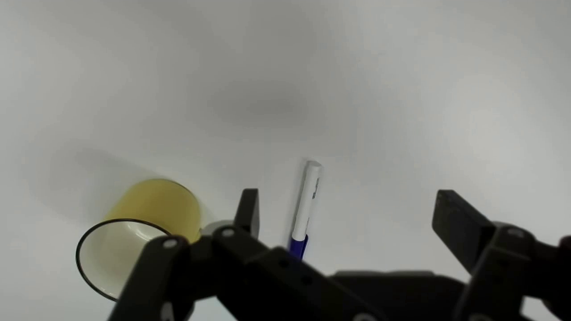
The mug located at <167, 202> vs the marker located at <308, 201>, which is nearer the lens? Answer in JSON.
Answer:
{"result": "mug"}
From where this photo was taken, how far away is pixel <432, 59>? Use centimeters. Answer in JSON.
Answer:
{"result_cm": 31.0}
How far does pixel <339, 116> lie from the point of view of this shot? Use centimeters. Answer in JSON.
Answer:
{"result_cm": 32.9}
